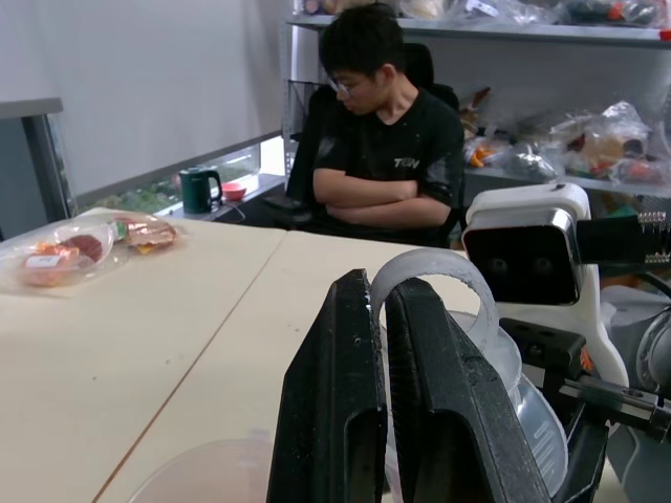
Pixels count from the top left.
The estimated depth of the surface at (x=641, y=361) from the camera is 23.3 centimetres.
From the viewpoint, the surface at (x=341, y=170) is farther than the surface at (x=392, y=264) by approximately 96.0 centimetres.
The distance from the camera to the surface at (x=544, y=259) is 16.0 centimetres.
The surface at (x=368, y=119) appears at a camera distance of 102.0 centimetres.
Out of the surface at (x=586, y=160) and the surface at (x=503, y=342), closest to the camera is the surface at (x=503, y=342).
